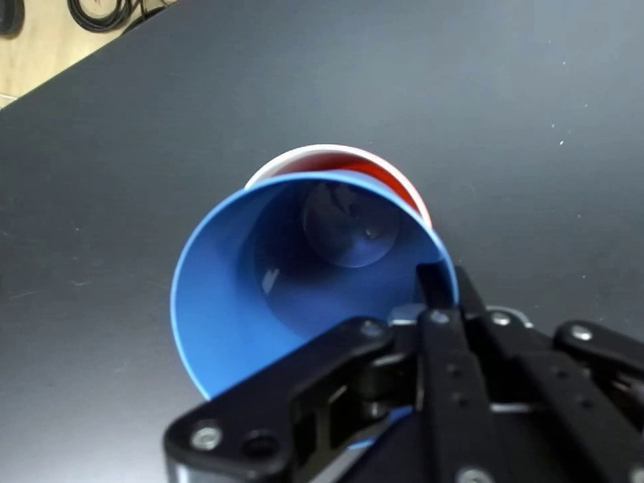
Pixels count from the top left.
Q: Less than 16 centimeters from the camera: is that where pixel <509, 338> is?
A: Yes.
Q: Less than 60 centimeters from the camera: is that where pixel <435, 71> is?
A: Yes.
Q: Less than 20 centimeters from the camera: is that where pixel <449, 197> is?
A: No.
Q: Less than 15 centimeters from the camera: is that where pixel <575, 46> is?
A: No.
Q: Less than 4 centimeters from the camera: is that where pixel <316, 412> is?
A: No.
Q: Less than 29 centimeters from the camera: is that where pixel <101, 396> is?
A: No.
